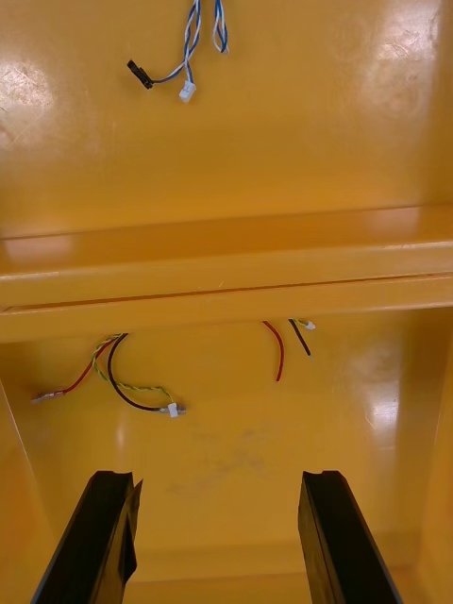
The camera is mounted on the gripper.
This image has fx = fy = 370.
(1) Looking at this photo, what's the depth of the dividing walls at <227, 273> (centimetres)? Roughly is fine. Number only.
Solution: 16
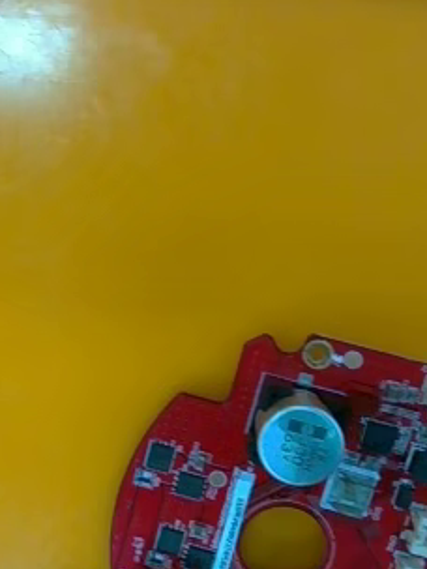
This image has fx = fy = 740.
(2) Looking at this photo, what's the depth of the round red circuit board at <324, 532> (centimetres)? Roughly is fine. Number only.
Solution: 16
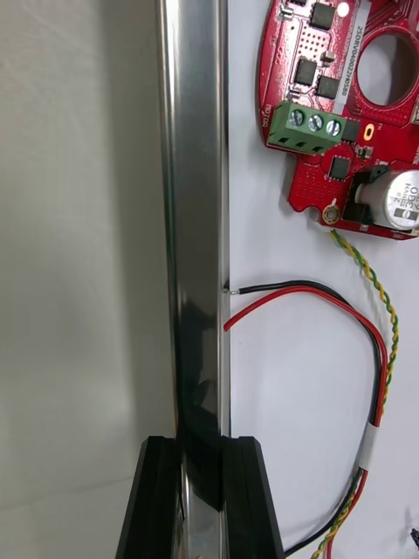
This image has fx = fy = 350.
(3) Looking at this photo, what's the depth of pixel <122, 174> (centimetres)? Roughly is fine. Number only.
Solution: 10
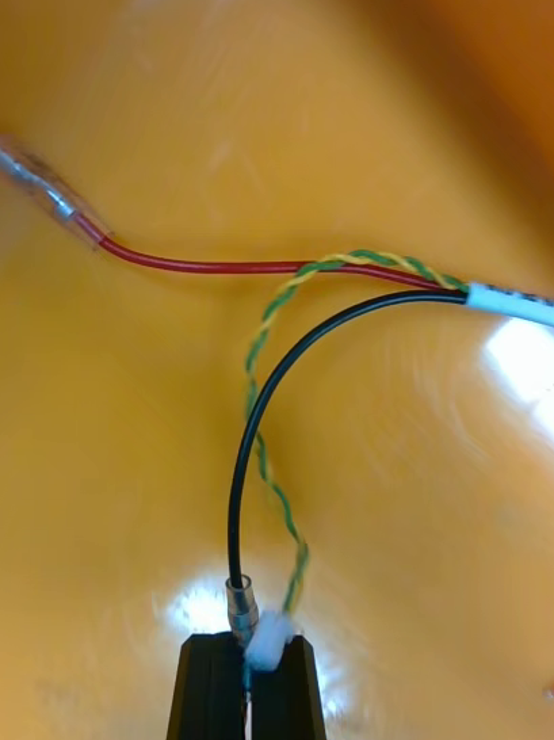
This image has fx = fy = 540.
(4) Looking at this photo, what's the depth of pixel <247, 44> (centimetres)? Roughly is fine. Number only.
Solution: 9
